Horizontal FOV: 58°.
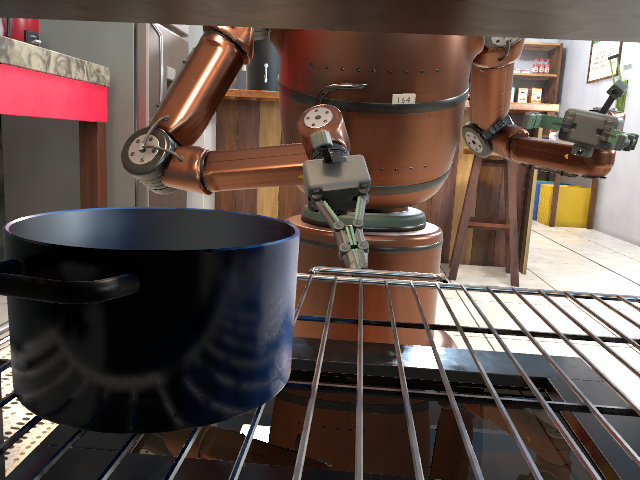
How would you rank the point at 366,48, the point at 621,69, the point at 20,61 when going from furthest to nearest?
1. the point at 621,69
2. the point at 20,61
3. the point at 366,48

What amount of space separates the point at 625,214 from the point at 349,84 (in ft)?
13.863

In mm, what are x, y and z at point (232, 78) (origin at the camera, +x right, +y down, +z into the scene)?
(-172, -318, 1132)

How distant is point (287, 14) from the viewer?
0.374 metres

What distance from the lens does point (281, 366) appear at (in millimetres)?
357

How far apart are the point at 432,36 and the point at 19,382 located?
923 mm

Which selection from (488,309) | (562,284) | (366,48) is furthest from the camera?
(562,284)

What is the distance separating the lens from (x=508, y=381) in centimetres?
87.0

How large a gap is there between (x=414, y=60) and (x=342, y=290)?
0.484 m

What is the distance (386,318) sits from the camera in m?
1.230

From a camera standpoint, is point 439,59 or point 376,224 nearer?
point 439,59

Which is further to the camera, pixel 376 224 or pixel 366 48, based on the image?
pixel 376 224

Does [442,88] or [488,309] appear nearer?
[442,88]

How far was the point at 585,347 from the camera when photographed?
1984 millimetres

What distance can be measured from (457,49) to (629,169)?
4.086 meters

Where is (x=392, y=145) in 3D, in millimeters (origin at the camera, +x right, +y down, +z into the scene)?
(142, -185, 1125)

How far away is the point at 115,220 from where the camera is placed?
0.440 metres

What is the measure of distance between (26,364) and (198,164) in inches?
29.16

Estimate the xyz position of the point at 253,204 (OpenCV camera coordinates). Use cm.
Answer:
(-38.4, -20.5, 331.9)

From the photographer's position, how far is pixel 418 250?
123.2 cm

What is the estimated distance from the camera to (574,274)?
3.178 metres

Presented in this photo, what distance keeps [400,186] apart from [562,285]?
2.046 meters

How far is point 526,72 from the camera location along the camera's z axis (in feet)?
20.181
